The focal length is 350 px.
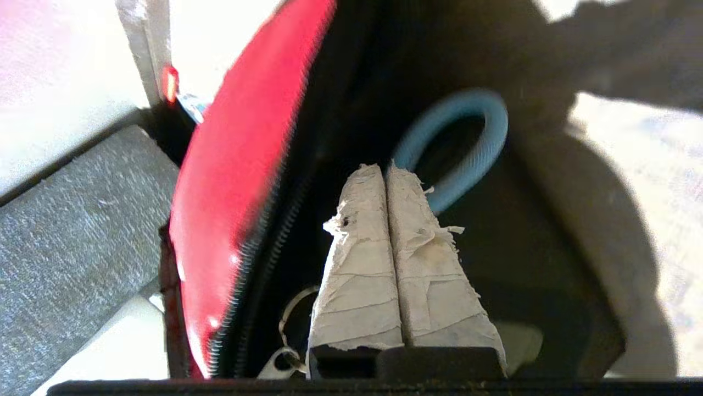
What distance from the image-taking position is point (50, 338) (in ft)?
1.979

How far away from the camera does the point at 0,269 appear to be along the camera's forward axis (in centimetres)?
57.6

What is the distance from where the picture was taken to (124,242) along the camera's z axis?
2.137ft

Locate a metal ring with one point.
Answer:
[291,313]

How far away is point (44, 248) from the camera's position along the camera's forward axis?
1.965 feet

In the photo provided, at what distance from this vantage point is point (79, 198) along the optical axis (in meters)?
0.622

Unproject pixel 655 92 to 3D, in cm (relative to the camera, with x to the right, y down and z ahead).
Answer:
(10.1, -3.6, 11.7)

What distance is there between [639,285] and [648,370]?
0.303 ft

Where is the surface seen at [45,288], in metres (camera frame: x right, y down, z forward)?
(-0.528, 0.149, 0.599)

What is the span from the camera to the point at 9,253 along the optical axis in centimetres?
58.1

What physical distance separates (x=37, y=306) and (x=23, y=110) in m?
0.387

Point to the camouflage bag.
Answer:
(352, 110)

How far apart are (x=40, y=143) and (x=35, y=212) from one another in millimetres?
174

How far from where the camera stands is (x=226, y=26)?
322mm

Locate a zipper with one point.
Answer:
(257, 264)

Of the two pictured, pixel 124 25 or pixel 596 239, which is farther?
pixel 124 25

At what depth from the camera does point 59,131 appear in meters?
0.507

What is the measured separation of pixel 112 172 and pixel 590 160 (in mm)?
736

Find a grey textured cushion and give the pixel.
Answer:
[77, 220]

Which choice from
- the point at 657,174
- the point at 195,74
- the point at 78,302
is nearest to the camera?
the point at 657,174

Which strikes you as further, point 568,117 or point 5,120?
point 5,120
